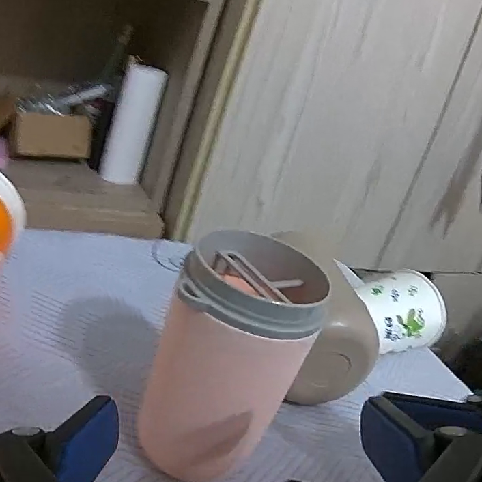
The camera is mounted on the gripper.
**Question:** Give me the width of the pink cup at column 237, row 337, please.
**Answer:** Approx. 5.7 centimeters

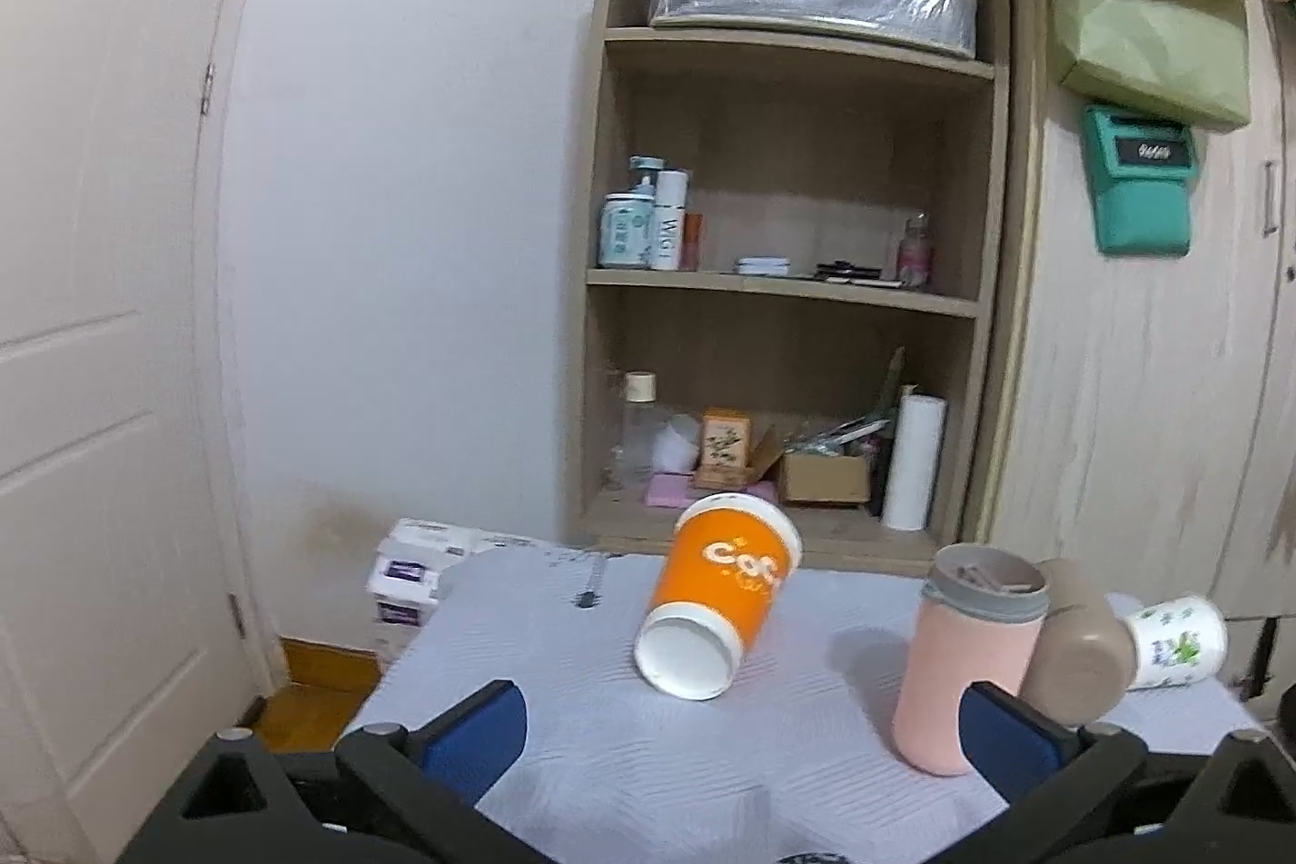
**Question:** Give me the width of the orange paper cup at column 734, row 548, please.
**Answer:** Approx. 6.9 centimeters

